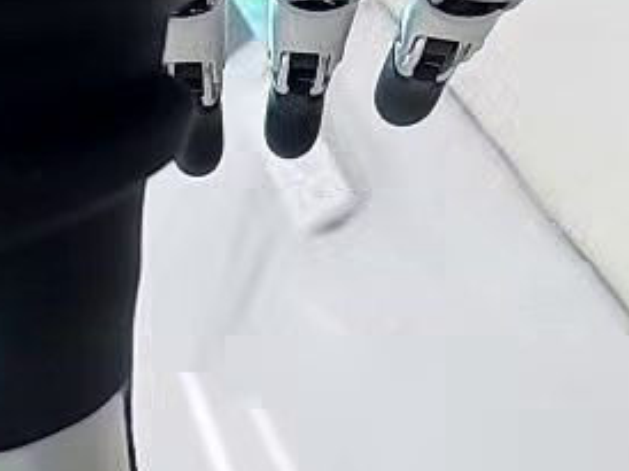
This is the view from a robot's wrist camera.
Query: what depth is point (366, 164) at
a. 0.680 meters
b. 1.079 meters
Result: a.
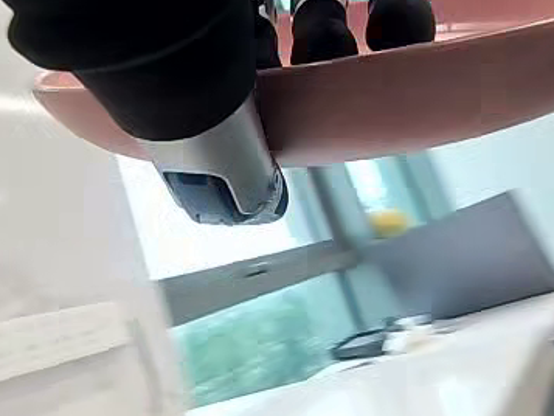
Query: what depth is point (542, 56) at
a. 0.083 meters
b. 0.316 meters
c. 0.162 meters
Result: a.
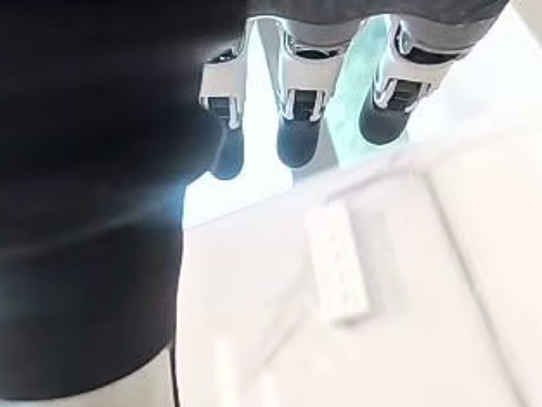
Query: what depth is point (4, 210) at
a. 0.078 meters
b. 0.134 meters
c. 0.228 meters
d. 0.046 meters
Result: d.
